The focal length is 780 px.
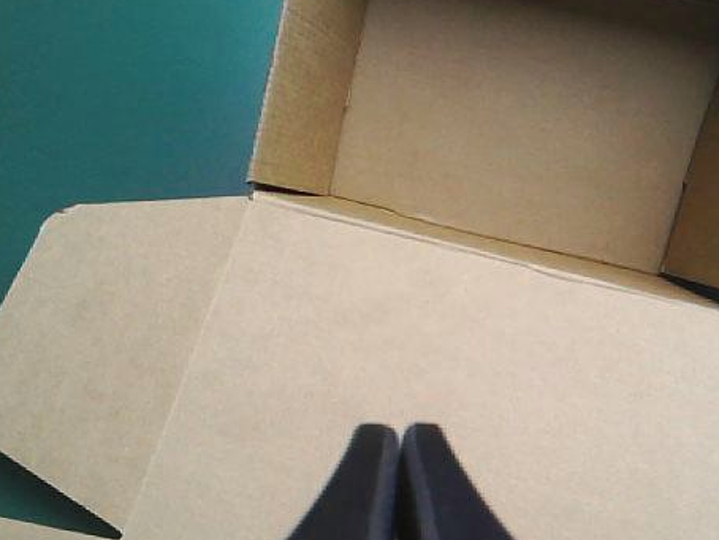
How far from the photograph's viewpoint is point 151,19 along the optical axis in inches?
22.94

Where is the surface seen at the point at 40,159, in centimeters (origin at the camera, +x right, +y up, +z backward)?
(-19.8, 6.9, -49.7)

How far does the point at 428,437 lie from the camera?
11.3 centimetres

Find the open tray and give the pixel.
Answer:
(518, 89)

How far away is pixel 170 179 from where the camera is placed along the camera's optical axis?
503mm

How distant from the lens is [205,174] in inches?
20.09

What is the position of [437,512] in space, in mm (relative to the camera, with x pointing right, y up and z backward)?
(9, -28, -91)

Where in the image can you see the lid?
[518, 327]

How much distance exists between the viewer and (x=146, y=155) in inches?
20.26

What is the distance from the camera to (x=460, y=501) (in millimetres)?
93

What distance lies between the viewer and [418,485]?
97 millimetres

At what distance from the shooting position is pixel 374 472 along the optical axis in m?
0.100
